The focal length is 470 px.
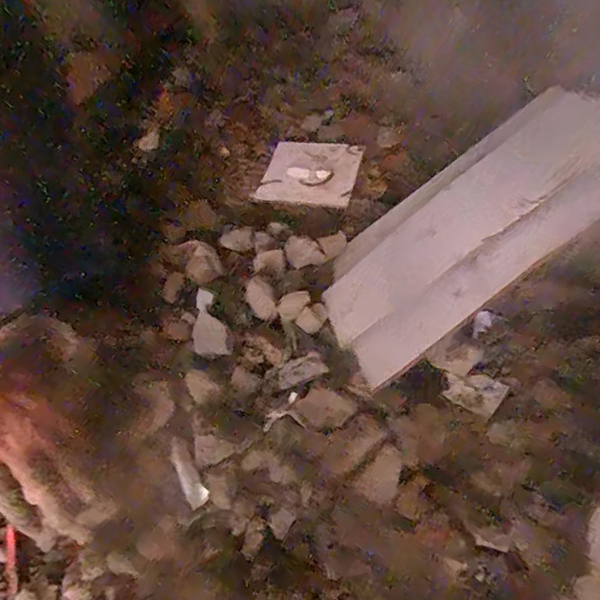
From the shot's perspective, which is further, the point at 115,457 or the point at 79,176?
the point at 79,176

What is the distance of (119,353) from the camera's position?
0.557 metres

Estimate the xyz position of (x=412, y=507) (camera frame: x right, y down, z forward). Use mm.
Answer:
(108, 199, 454)

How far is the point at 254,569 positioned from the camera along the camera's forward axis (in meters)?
0.437

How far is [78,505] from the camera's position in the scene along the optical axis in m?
0.422

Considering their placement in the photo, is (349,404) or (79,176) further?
(79,176)

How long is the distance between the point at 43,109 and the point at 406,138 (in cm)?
60.3

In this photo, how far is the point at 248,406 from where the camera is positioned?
1.774 feet

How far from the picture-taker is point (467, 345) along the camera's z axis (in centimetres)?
58.3

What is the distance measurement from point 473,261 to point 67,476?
0.458 m

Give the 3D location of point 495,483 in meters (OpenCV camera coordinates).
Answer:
(0.197, 0.185, 0.479)

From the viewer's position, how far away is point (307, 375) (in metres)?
0.553

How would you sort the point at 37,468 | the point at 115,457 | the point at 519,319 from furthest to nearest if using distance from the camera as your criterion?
the point at 519,319, the point at 115,457, the point at 37,468

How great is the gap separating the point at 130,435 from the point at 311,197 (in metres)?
0.498

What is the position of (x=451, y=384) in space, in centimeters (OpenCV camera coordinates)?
(17.8, 10.0, 55.9)

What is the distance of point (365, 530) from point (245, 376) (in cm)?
21.4

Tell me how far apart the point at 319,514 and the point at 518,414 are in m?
0.249

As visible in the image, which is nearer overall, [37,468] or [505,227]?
[37,468]

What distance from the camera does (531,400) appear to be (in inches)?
21.29

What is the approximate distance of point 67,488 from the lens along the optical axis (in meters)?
0.422

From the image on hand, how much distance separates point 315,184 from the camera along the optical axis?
32.66 inches

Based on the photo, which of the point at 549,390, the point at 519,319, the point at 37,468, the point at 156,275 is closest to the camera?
the point at 37,468

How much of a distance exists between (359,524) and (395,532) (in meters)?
0.034
